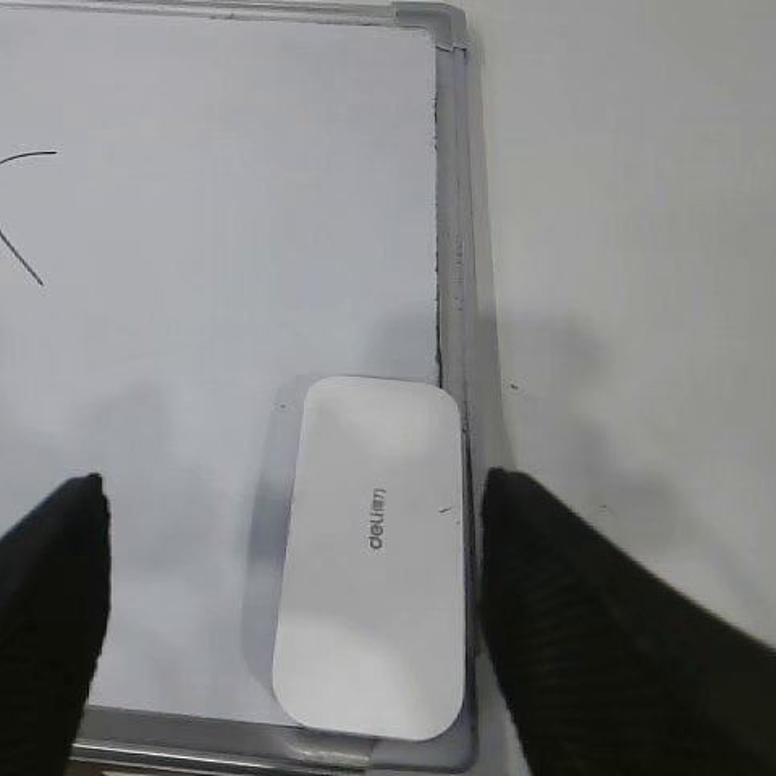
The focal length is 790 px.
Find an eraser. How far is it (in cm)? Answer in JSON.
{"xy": [371, 553], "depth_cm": 26.8}
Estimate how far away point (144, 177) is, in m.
0.42
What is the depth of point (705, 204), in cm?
41.9
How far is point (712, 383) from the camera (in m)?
0.35
